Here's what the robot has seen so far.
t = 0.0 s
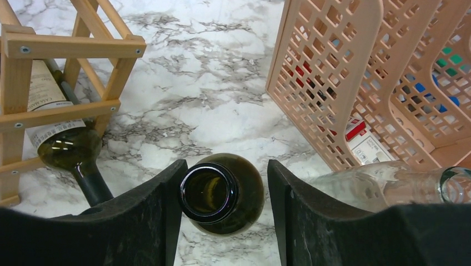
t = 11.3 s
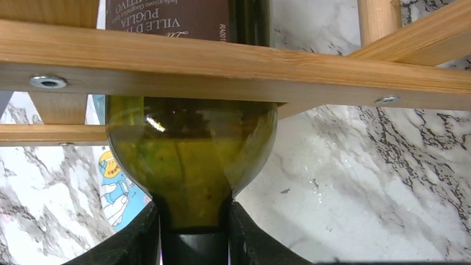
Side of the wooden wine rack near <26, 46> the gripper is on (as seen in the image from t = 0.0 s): right
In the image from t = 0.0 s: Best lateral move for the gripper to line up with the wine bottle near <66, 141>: left.
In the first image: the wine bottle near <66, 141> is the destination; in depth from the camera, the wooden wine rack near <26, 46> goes farther
